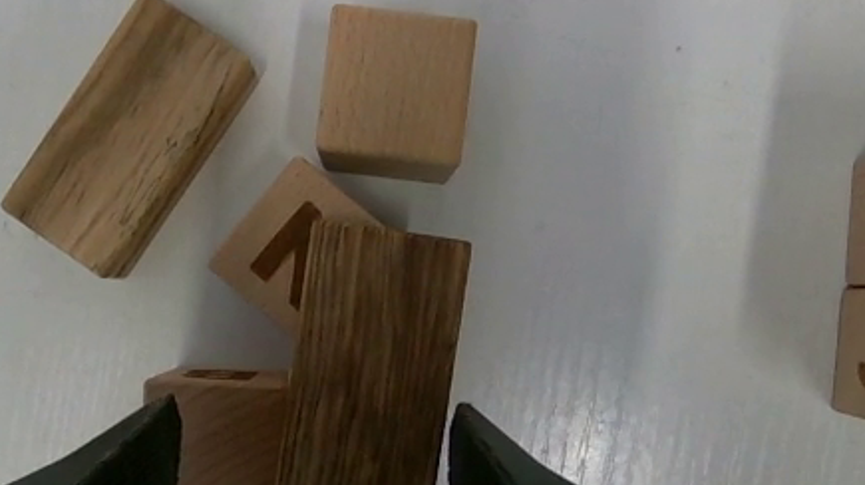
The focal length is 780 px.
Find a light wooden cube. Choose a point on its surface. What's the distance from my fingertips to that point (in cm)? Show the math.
Where the fingertips would meet: pixel (310, 419), depth ≈ 14.9 cm
Light wooden cube: pixel (398, 68), depth ≈ 15.6 cm
Forward = object depth - fingertip depth = 15.6 - 14.9 = 0.7 cm
Right of the fingertips ≈ 1.7 cm
Down from the fingertips ≈ -7.0 cm
Total distance = sqrt(forward^2 + right^2 + down^2) = sqrt(0.7^2 + 1.7^2 + (-7.0)^2) = 7.2 cm
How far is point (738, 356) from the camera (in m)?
0.186
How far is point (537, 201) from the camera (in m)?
0.186
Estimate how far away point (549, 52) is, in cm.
18.4
